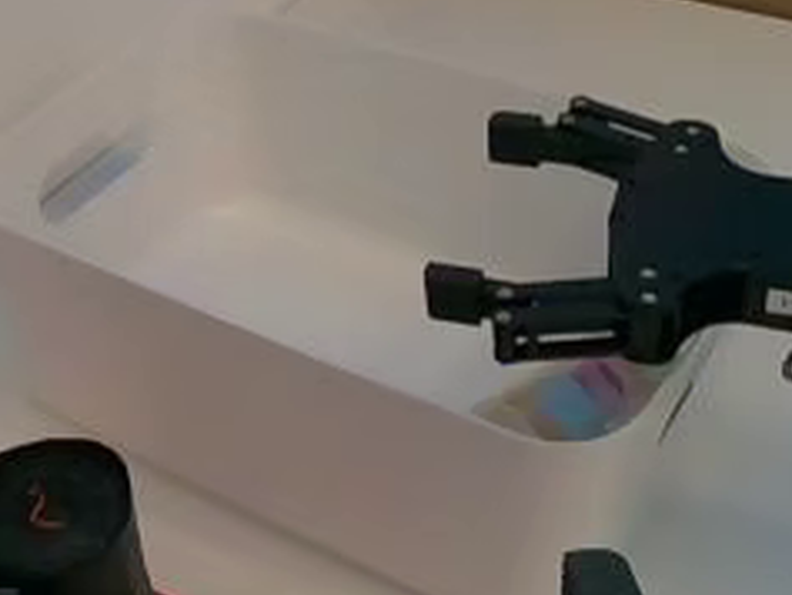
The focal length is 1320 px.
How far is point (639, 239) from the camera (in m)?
0.400
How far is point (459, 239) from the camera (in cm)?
63.5
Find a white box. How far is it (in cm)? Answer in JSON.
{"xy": [208, 232], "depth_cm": 68.8}
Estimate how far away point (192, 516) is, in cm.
54.4
